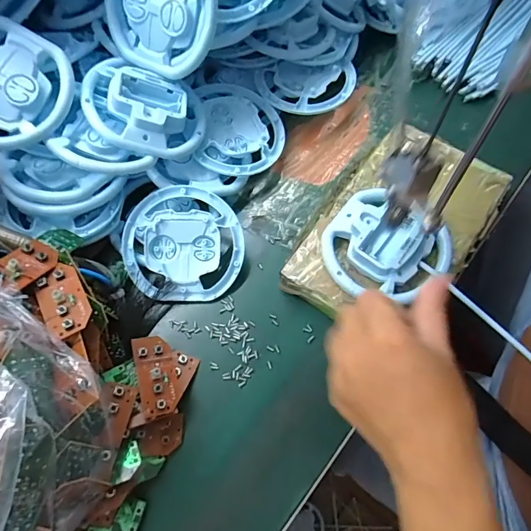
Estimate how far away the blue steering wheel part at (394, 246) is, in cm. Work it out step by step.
Endpoints: (320, 247), (453, 247)
Real span ≈ 10.7 cm
Span in the image = 453 - 320 = 133 px
Focal length ≈ 400 px
Distance from the camera = focal length × real span / span in the image = 400 × 10.7 / 133 = 32.2 cm
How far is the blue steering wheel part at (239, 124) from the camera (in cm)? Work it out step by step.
Endpoints: (239, 86), (239, 176)
Real span ≈ 8.9 cm
Span in the image = 176 - 86 = 90 px
Distance from the camera = focal length × real span / span in the image = 400 × 8.9 / 90 = 39.6 cm
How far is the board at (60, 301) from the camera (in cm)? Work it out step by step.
Endpoints: (56, 265), (84, 328)
Real span ≈ 4.8 cm
Span in the image = √((84 - 56)² + (328 - 265)²) = 69 px
Distance from the camera = focal length × real span / span in the image = 400 × 4.8 / 69 = 27.8 cm
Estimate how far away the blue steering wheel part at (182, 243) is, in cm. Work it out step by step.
Endpoints: (119, 243), (244, 243)
Real span ≈ 11.0 cm
Span in the image = 244 - 119 = 125 px
Distance from the camera = focal length × real span / span in the image = 400 × 11.0 / 125 = 35.2 cm
